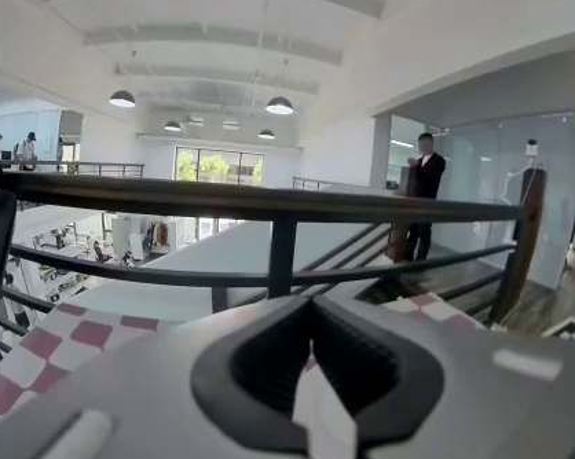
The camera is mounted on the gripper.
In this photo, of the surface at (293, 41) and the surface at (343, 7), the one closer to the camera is the surface at (343, 7).
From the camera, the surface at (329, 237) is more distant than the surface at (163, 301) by 1.7 feet.
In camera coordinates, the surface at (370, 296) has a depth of 6.8 feet.
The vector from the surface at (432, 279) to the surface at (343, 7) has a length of 12.9 feet.
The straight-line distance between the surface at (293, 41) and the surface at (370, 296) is 14.0 feet.
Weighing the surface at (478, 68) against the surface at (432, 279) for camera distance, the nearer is the surface at (478, 68).
